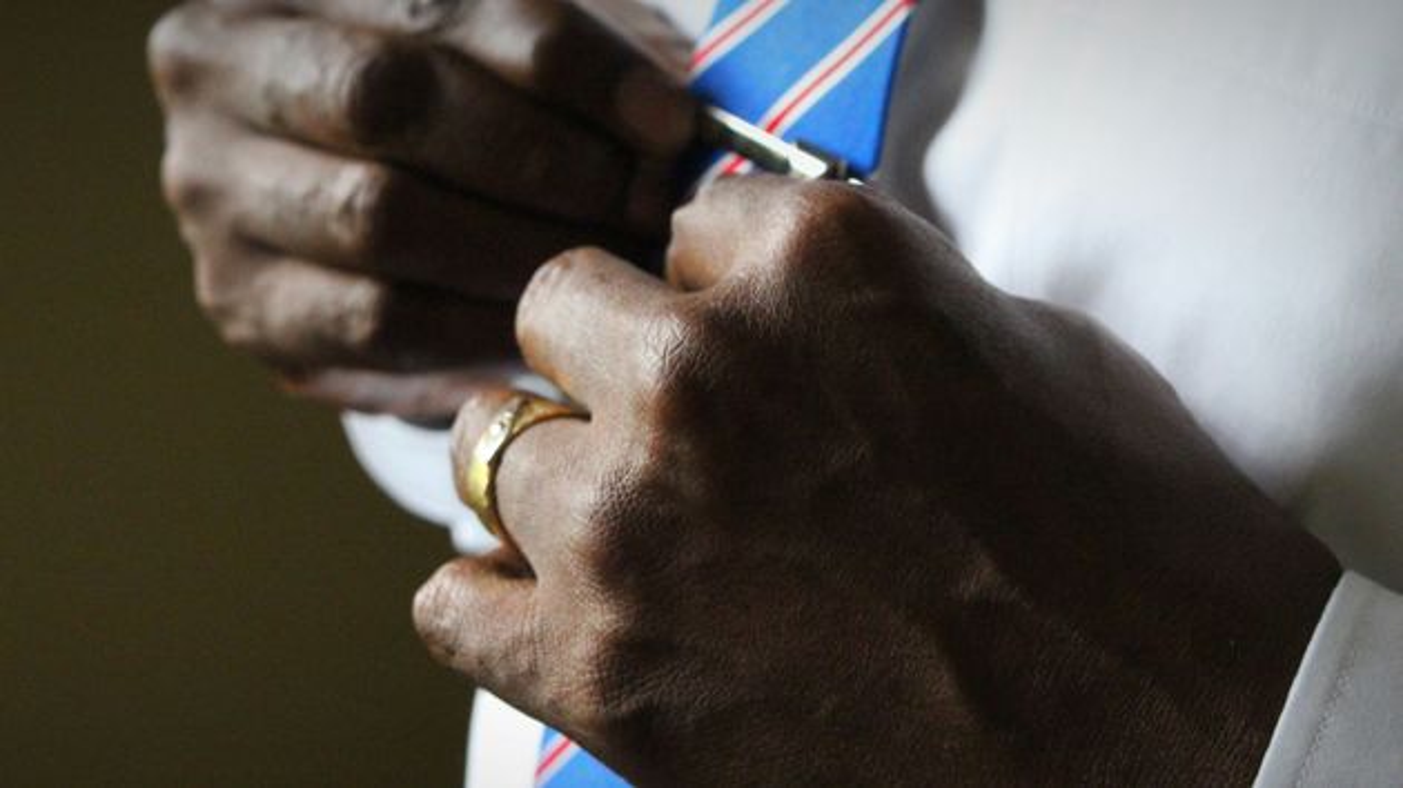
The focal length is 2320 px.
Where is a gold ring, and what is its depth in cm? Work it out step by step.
Location: (495, 450)
Opposite edges: (473, 510), (533, 395)
Span in pixels = sqrt((533 - 473)^2 + (510 - 395)^2) = 130 px
True span: about 1.9 cm
Depth = focal length * true span / span in pixels = 2320 * 1.9 / 130 = 33.9 cm
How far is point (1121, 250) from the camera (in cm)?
33.1
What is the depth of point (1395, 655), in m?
0.287
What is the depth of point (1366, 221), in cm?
30.9
